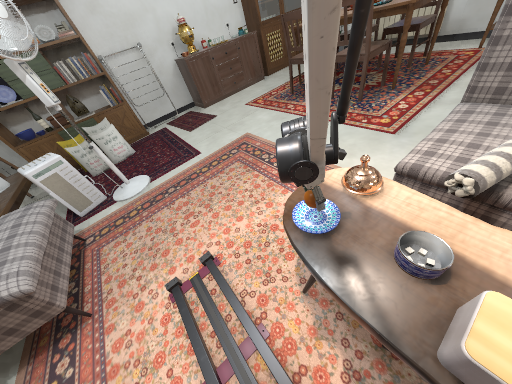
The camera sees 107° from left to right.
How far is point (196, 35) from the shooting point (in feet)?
10.99

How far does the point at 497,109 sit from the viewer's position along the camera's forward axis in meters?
0.91

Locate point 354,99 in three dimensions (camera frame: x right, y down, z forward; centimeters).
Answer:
(116.0, -108.9, 222.6)

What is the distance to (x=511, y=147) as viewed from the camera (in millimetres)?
618

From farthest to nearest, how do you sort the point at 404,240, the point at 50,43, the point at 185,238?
the point at 50,43, the point at 185,238, the point at 404,240

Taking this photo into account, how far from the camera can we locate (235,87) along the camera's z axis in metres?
3.66

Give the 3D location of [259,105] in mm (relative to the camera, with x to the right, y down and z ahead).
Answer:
(54, -1323, 2890)

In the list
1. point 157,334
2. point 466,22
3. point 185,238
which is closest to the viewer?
point 157,334

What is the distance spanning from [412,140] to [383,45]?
47.37 inches

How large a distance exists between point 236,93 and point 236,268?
358.0 centimetres

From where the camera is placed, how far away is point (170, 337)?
35.30 inches

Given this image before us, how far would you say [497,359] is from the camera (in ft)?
0.92

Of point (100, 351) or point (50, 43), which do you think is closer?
point (100, 351)

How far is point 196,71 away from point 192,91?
423mm

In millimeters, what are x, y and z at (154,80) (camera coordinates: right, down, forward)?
(-1754, -1927, 3267)

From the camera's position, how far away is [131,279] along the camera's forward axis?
1188 millimetres

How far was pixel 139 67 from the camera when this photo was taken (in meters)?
3.08

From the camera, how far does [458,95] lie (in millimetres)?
1756

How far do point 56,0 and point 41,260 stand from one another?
118.08 inches

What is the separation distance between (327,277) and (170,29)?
4.21 m

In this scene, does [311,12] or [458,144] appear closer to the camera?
[311,12]

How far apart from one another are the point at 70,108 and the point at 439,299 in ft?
13.42

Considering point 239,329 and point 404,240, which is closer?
point 404,240
